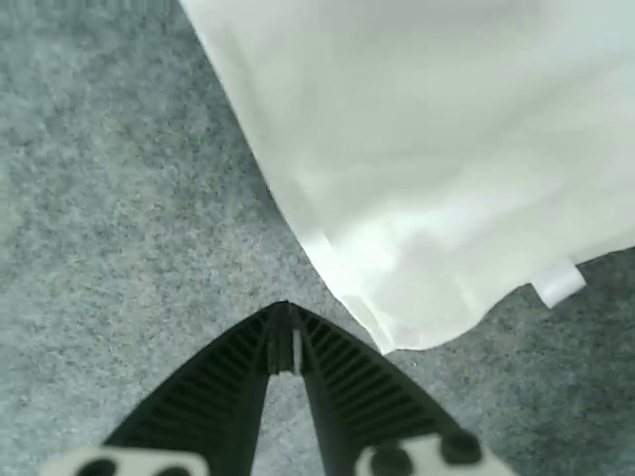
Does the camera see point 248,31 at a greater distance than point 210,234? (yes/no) No
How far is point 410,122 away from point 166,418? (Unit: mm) 102
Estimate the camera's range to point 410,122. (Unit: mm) 134
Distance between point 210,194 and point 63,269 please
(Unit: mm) 57
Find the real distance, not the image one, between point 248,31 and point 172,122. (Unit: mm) 34
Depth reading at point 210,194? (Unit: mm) 141
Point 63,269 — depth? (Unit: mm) 149
